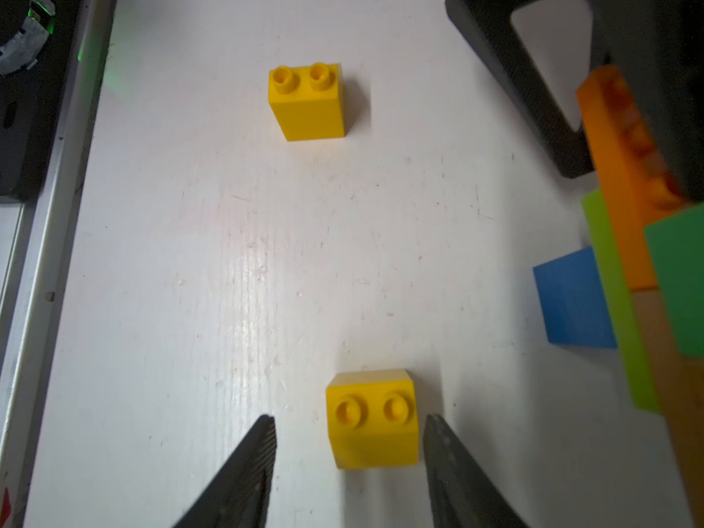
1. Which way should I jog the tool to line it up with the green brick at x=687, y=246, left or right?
Looks like right.
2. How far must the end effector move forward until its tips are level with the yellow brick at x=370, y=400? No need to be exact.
That'd be 0.01 metres.
